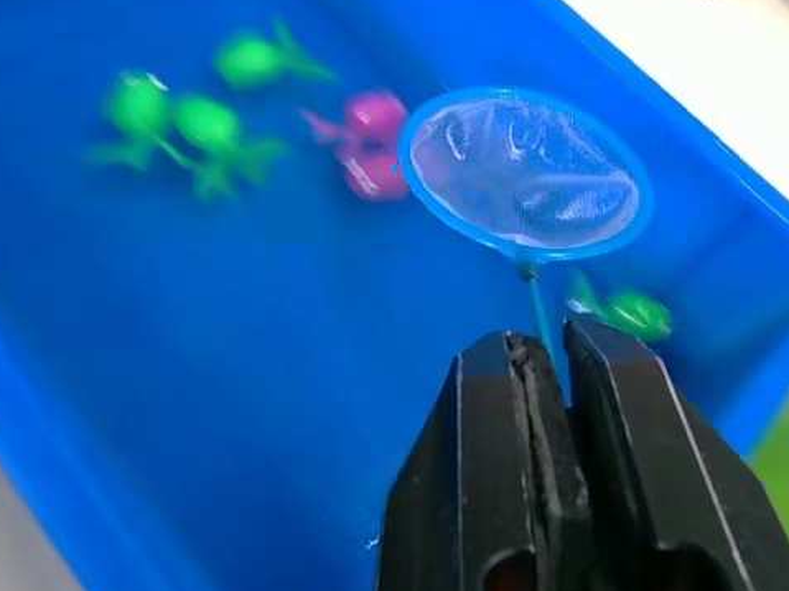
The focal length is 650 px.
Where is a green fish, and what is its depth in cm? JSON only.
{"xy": [631, 313], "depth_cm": 21.7}
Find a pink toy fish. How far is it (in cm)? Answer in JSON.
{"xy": [374, 116], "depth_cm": 22.4}
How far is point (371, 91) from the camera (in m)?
0.24
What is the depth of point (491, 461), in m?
0.06
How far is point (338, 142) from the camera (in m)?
0.22
